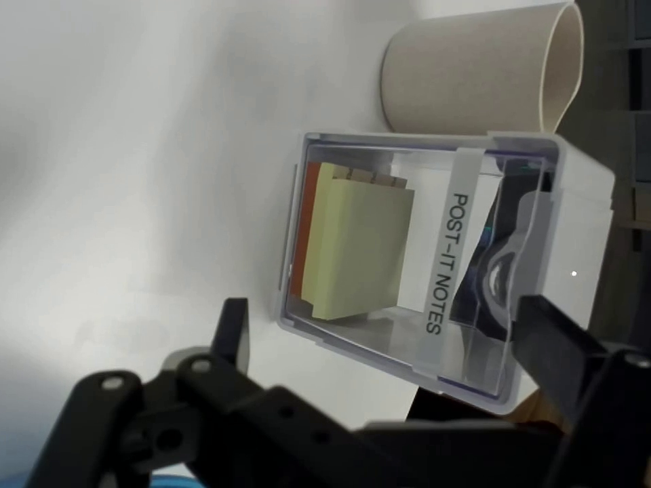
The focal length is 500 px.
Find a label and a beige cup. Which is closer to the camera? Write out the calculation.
Label: at (470, 156), depth ≈ 21.1 cm
Beige cup: at (482, 70), depth ≈ 28.0 cm
Depths: 21.1 < 28.0
Closer: label
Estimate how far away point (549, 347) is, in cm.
14.0
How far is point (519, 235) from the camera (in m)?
0.20
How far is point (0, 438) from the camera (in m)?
0.19
